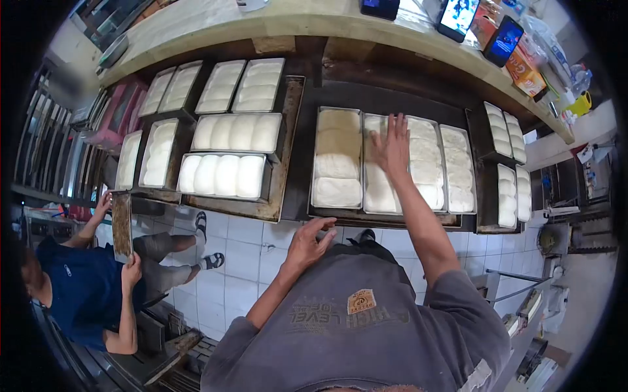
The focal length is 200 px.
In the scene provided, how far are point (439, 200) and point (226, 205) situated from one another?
0.759 m

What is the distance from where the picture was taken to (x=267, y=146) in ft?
1.933

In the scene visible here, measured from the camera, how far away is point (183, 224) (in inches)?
57.93

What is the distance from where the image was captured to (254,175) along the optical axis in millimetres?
581

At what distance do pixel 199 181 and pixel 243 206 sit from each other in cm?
19.2

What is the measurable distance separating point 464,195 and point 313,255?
55.3cm

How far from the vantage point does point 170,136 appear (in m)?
0.546

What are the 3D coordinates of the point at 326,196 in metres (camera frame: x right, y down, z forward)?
(0.026, 0.003, 0.568)

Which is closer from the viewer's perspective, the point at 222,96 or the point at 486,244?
the point at 222,96

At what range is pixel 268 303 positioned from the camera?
0.410 meters

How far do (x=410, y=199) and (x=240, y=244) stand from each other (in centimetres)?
137.8

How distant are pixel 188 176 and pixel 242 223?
0.987m

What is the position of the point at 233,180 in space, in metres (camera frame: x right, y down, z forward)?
(-0.261, -0.047, 0.581)

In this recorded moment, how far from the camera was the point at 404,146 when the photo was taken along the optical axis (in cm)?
49.9

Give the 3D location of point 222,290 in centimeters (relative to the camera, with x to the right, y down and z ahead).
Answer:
(-82.5, 82.5, 144.9)

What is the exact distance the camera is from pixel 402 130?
51.0cm

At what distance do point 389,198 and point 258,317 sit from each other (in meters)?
0.478

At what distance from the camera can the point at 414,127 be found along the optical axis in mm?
599

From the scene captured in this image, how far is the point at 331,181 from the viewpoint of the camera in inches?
22.56
